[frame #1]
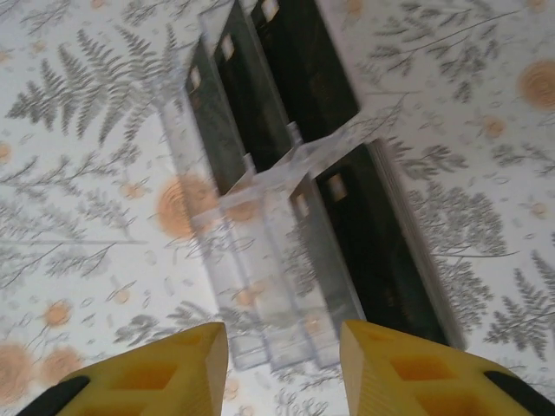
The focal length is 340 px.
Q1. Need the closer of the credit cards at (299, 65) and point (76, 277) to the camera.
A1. Closer: the credit cards at (299, 65)

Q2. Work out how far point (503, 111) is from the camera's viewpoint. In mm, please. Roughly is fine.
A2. About 248 mm from the camera.

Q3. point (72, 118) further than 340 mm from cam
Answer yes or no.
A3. No.

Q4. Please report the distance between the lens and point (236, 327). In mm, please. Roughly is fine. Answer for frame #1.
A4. The camera is 234 mm from point (236, 327).

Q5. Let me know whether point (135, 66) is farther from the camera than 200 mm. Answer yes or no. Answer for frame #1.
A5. Yes.

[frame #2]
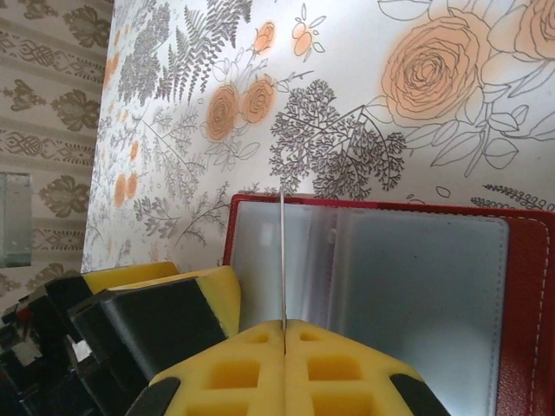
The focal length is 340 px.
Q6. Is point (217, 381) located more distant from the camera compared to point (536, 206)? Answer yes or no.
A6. No.

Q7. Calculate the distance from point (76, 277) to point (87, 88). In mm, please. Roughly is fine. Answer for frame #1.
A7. I'd say 146 mm.

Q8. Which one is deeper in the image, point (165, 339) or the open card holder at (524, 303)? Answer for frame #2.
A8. Looks like point (165, 339).

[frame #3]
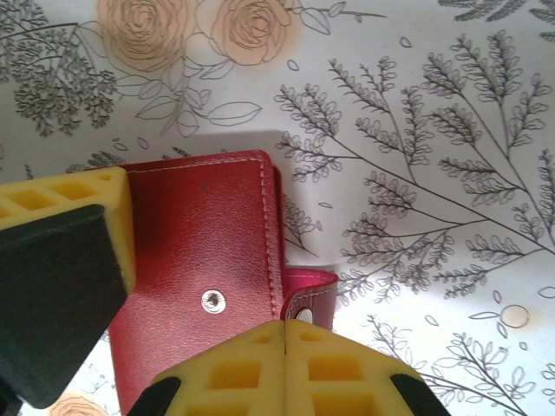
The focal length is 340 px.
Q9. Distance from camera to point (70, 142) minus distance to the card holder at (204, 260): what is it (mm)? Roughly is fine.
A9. 21 mm more distance.

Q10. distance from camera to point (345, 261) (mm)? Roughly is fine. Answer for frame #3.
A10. 127 mm or so.

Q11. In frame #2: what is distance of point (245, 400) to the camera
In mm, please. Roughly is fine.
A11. It's 58 mm away.

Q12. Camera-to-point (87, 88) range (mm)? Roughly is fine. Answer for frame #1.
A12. Depth: 264 mm.

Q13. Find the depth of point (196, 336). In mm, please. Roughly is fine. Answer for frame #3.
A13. About 125 mm from the camera.

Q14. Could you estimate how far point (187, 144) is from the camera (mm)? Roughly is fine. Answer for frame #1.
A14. I'd estimate 255 mm.

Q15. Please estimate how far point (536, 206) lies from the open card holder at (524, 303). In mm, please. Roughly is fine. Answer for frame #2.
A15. That's roughly 28 mm.

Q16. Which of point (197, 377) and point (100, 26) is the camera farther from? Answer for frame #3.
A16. Point (100, 26) is more distant.

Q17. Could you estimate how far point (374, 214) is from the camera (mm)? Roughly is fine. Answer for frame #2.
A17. Maybe 130 mm.

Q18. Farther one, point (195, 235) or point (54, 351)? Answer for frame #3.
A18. I'd go with point (195, 235).

